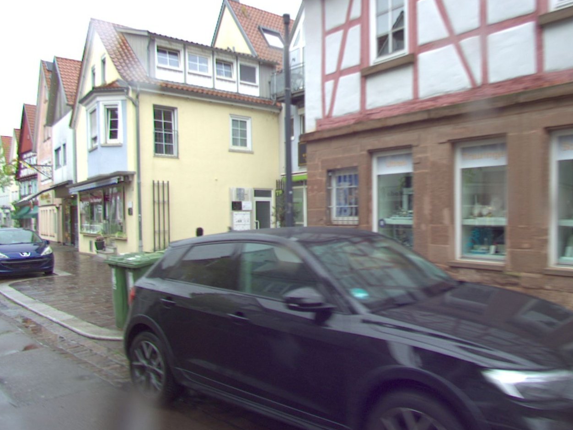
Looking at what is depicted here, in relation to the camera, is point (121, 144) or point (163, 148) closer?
point (121, 144)

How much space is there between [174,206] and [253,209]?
3.44 metres

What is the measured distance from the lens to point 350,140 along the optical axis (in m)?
7.98

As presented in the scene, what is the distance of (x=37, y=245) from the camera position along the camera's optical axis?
1482cm

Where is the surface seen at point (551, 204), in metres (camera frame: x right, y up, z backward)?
(3.37, 0.14, -5.51)

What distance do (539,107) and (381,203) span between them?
3.05 meters

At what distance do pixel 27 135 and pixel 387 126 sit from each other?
47164 mm

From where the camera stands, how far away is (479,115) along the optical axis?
20.3ft

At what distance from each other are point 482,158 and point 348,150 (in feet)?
8.00

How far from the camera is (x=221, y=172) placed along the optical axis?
63.1 ft

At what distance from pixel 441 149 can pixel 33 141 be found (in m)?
46.0

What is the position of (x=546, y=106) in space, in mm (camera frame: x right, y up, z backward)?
(3277, 1331, -5489)

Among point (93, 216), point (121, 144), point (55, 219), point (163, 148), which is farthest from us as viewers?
point (55, 219)

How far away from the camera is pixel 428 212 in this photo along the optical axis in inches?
268

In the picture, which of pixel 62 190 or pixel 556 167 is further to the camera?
pixel 62 190

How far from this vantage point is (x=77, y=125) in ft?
81.1

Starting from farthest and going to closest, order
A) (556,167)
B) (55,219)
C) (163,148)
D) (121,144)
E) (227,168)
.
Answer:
(55,219) → (163,148) → (227,168) → (121,144) → (556,167)

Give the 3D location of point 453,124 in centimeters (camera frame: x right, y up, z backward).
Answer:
(244, 128, -646)

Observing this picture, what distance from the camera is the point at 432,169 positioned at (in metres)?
6.77

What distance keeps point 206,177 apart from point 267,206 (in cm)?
321

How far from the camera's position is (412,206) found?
7872 millimetres

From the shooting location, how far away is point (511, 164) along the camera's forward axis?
5.83 m

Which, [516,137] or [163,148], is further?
[163,148]
